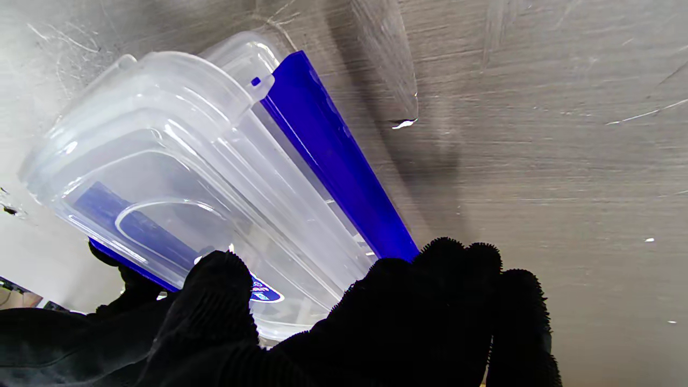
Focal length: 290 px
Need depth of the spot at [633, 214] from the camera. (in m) Around 0.161 m.
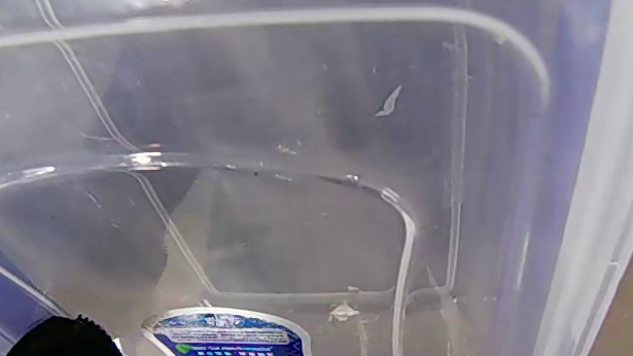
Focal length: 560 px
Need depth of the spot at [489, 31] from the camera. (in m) Around 0.109 m.
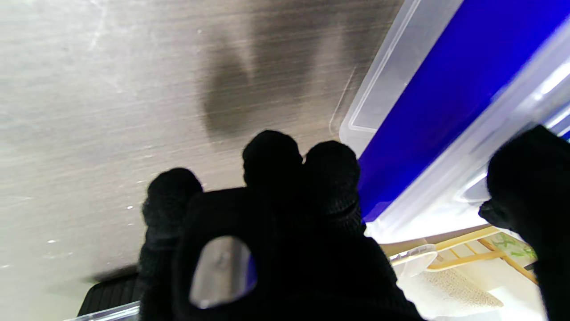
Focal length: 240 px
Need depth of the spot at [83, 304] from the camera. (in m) Around 0.228 m.
